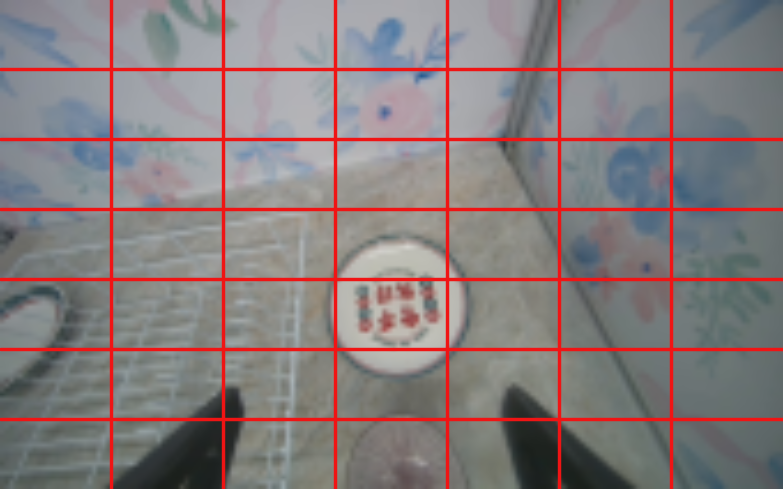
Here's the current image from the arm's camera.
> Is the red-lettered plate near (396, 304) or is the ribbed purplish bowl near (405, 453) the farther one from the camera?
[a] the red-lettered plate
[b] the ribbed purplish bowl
[a]
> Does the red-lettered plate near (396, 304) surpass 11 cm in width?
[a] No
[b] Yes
[b]
